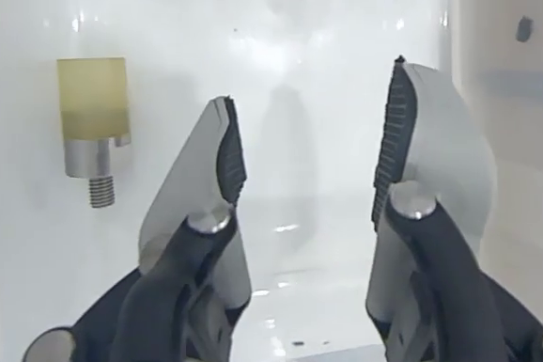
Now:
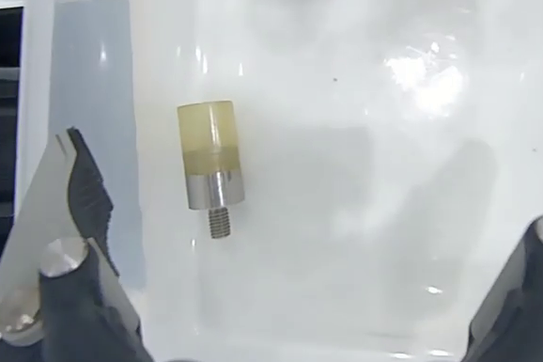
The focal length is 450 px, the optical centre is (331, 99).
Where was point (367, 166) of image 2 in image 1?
[267, 115]
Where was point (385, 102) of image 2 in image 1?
[283, 50]
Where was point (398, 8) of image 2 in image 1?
out of view
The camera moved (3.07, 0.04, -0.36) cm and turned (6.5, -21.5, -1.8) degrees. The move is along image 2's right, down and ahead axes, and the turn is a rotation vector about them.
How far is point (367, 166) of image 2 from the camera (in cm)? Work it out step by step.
Same point in image 1: (267, 115)
Lens distortion: small
Without the rotation = (267, 115) rotated by (-6.5, 21.5, 1.8) degrees = (437, 169)
Shift in x = 437 - 367 = 70 px
Pixels from centre = 437 - 331 = 106 px
Depth = (focal length * move right - pixels from centre * move ahead) / shift = (450 * 3.07 - 106 * (-0.36)) / 70 = (1381.5 - (-38.16)) / 70 = 1419.66 / 70 = 20.3 cm
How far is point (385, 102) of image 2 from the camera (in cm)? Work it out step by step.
Same point in image 1: (283, 50)
Lens distortion: small
Without the rotation = (283, 50) rotated by (-6.5, 21.5, 1.8) degrees = (456, 102)
Shift in x = 456 - 385 = 71 px
Pixels from centre = 456 - 331 = 125 px
Depth = (focal length * move right - pixels from centre * move ahead) / shift = (450 * 3.07 - 125 * (-0.36)) / 71 = (1381.5 - (-45)) / 71 = 1426.5 / 71 = 20.1 cm
